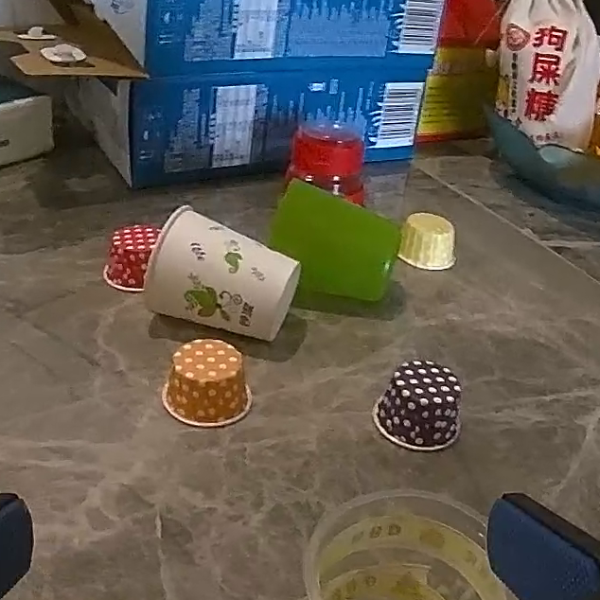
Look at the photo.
Q1. If you average the pixel positions of the white paper cup located at (x=213, y=275) and the green cup located at (x=344, y=250), is the result to the left or right of the green cup located at (x=344, y=250)?
A1. Left

Q2. Scanning the image column by column from left to right, which do you reach first, the red cup located at (x=324, y=151) or the white paper cup located at (x=213, y=275)?
A2. The white paper cup

